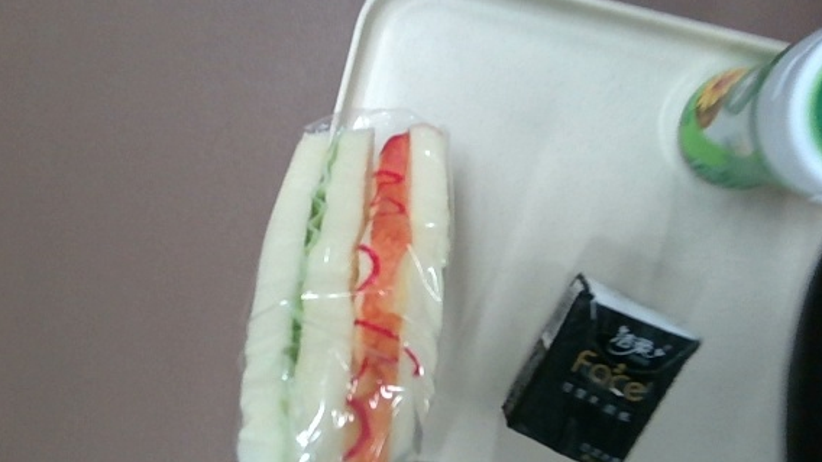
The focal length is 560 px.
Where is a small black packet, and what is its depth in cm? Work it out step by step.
Position in the image: (601, 372)
Endpoints: (554, 451), (640, 306)
Size in pixels = √((640 - 554)² + (451 - 306)²) = 169 px
Actual size ≈ 7.2 cm
Distance = focal length · actual size / size in pixels = 560 · 7.2 / 169 = 23.9 cm
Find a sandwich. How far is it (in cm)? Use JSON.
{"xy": [343, 359], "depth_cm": 12.4}
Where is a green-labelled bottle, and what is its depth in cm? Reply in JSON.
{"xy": [754, 125], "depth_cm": 18.0}
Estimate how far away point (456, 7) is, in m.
0.245
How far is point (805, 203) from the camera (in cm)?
23.8
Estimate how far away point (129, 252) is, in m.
0.285
